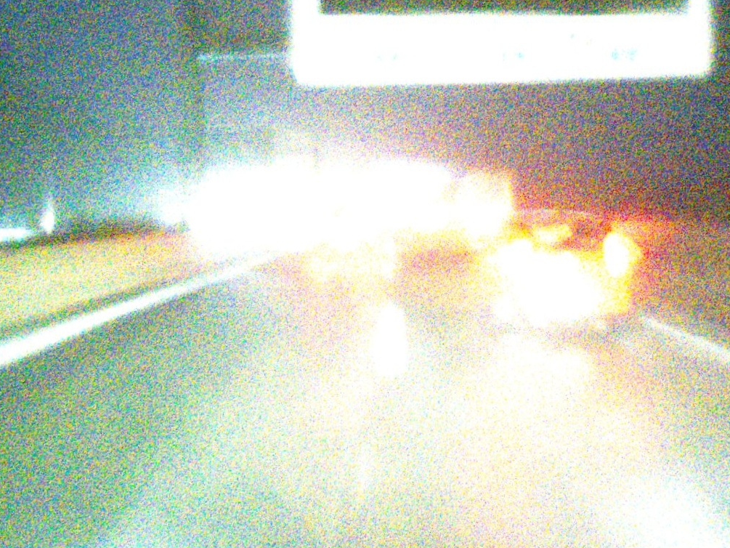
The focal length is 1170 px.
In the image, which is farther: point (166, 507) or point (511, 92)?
point (511, 92)

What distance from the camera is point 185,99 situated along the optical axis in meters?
36.6

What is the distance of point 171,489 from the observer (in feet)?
21.1

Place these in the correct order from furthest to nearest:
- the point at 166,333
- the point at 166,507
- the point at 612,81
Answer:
the point at 612,81 → the point at 166,333 → the point at 166,507

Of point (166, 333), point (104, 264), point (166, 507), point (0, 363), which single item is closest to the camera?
point (166, 507)

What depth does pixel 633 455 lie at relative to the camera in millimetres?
7399

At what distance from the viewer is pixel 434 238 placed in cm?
3667

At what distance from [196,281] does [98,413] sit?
15422mm

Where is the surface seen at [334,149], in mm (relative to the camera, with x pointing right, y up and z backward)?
(-949, 3721, -36572)

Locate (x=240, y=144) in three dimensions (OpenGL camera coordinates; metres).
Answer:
(-3.87, 3.85, -36.52)

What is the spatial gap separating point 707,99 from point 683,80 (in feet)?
3.18

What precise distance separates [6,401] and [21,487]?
2.80 metres

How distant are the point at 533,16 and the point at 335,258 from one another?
9.48 metres

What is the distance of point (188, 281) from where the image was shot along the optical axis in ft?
74.5

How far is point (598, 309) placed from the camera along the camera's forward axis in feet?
41.9

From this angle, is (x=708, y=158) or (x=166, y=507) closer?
(x=166, y=507)

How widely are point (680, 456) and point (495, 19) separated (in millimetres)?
29819

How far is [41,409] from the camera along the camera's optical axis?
353 inches

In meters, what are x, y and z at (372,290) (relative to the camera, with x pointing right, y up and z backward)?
(0.25, -0.48, -36.76)

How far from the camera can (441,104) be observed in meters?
36.3

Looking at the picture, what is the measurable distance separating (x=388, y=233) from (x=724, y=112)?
11.1 metres

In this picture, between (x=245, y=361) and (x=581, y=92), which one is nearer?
(x=245, y=361)

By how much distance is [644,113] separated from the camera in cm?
3628
